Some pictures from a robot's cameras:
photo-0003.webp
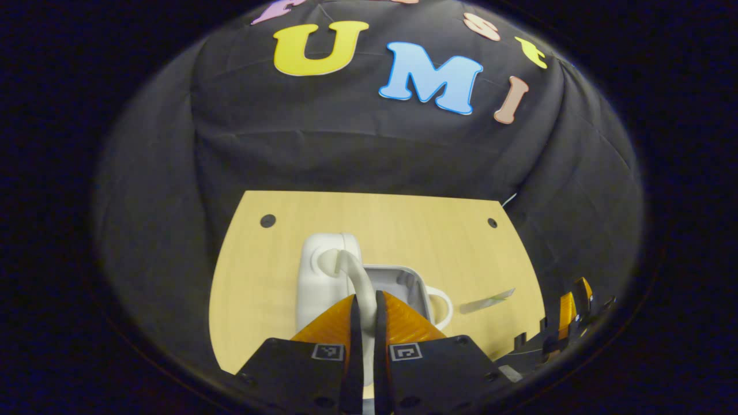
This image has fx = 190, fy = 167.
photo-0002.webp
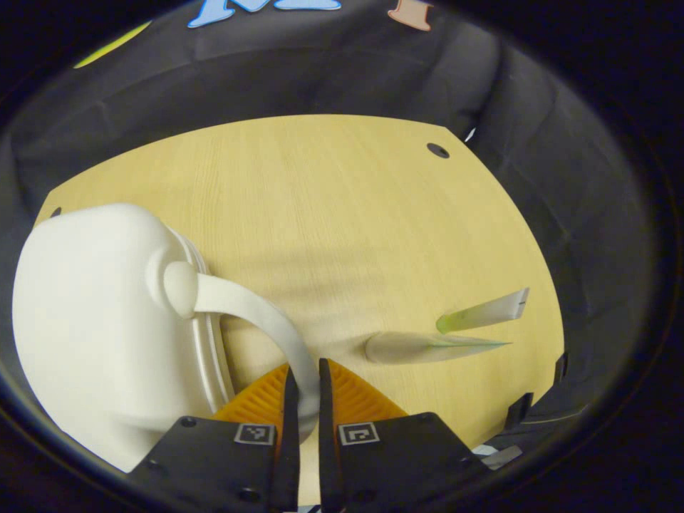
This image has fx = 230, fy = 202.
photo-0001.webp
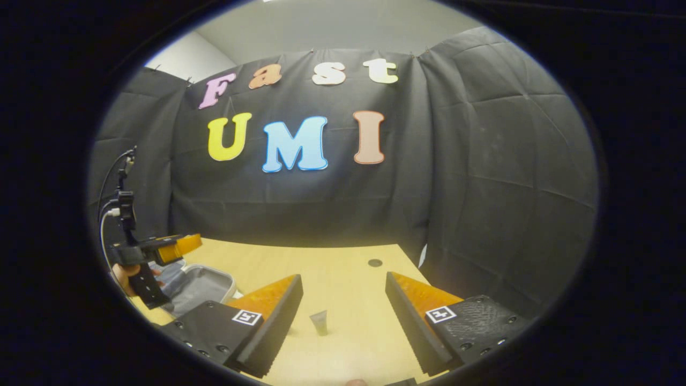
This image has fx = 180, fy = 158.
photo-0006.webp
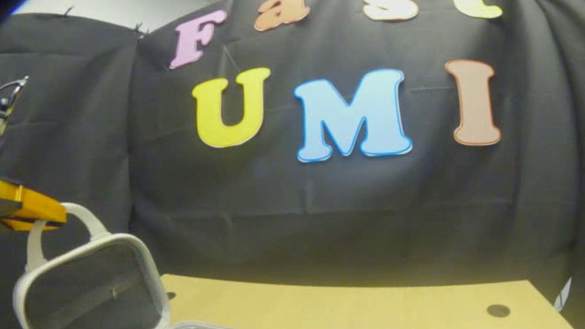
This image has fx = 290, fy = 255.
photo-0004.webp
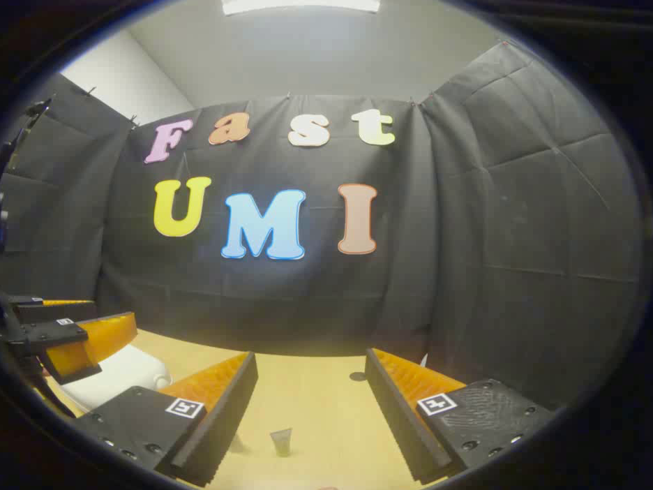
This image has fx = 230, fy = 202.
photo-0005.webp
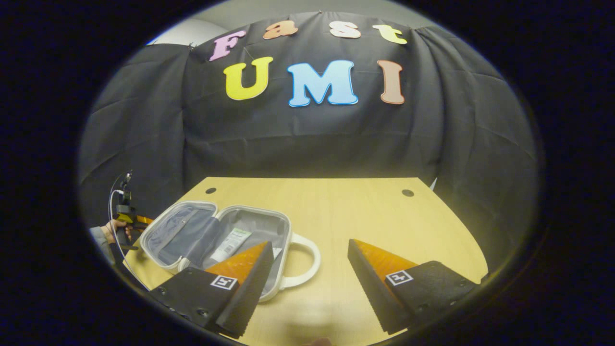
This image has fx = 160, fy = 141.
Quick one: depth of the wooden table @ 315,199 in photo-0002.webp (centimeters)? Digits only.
36.8
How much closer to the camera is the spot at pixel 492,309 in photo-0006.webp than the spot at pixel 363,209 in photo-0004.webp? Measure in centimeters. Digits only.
44.7
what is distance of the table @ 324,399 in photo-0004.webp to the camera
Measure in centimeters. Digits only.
42.2
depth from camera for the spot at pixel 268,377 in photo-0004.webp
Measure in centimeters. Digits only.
50.3
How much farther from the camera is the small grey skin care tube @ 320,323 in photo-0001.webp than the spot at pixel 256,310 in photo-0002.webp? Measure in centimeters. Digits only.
9.9
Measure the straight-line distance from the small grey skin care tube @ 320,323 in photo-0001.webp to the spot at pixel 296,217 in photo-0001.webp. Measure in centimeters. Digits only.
62.2
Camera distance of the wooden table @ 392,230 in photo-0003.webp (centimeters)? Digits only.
71.4
